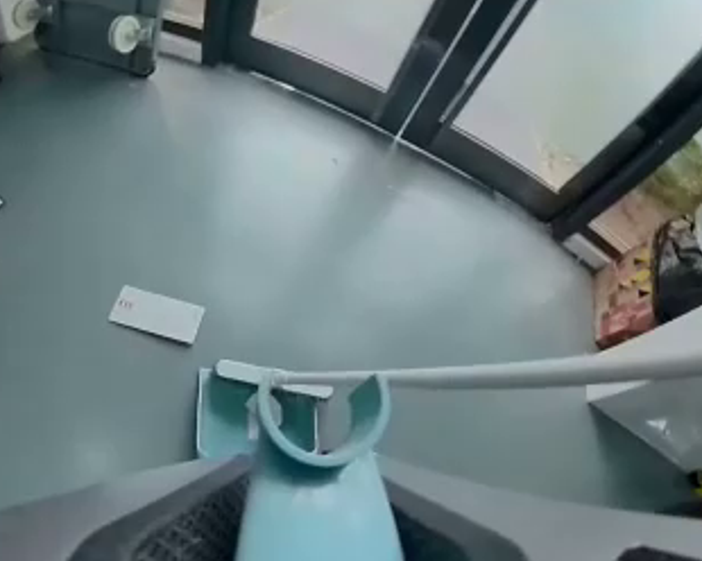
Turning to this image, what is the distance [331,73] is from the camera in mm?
1294

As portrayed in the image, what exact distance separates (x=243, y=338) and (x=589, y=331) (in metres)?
1.44

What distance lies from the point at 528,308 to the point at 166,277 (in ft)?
4.05

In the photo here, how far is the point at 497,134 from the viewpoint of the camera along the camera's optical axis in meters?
1.36

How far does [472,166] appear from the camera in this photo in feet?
4.82

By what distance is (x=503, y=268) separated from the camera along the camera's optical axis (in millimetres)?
1309

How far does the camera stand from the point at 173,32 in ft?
3.88

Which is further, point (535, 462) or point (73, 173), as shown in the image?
point (535, 462)

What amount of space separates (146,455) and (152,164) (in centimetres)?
83.5

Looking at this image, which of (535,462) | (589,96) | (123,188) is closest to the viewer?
(123,188)

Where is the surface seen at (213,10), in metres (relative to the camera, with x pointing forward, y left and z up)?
(1.082, 0.498, 1.083)

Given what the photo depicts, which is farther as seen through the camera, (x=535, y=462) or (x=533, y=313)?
(x=533, y=313)

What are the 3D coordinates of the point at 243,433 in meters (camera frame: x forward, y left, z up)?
(0.661, 0.221, -0.326)

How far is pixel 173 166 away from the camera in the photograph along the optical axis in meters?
0.95

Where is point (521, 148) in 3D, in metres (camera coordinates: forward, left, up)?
(1.380, -0.738, 0.559)

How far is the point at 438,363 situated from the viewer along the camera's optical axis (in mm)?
973

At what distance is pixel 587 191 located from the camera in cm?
142.6

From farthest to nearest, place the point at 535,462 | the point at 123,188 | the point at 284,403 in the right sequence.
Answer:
1. the point at 535,462
2. the point at 123,188
3. the point at 284,403

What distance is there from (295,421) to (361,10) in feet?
4.53

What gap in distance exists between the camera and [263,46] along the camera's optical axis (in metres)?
1.24

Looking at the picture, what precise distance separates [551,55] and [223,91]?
1244 millimetres

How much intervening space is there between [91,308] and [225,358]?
1.128ft
